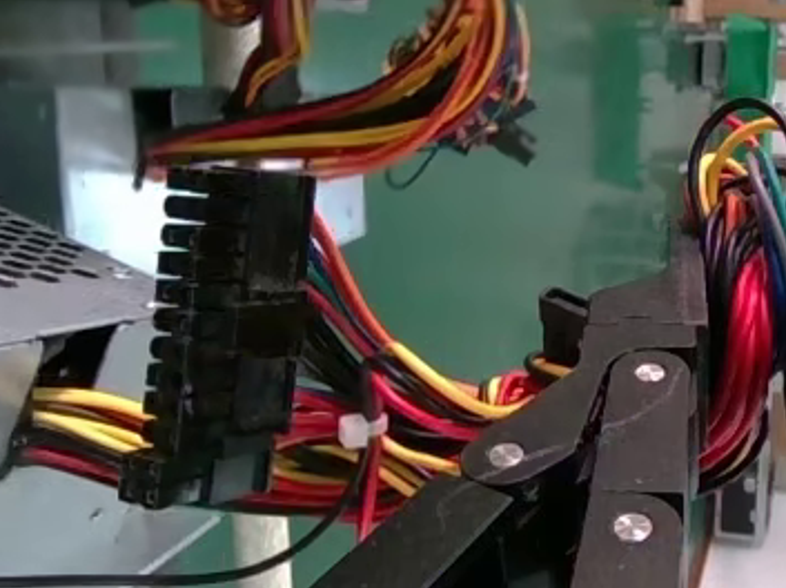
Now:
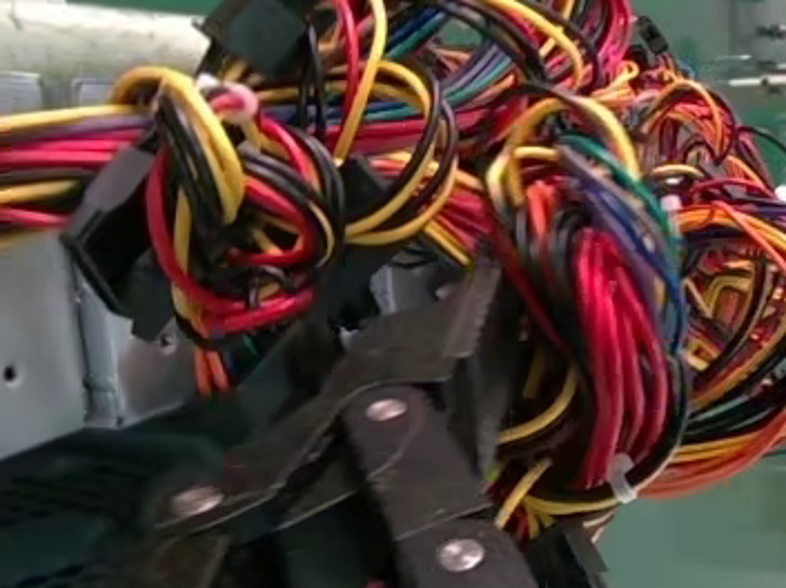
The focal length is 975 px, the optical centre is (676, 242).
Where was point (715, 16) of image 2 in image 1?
out of view
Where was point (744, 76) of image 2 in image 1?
out of view
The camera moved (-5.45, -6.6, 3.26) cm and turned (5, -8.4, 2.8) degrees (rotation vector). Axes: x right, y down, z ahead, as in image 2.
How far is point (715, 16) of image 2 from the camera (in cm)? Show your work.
Same point in image 1: out of view, so can't triangulate
Estimated depth ≈ 419.5 cm
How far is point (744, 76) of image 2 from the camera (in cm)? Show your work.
Same point in image 1: out of view, so can't triangulate
Estimated depth ≈ 454.5 cm
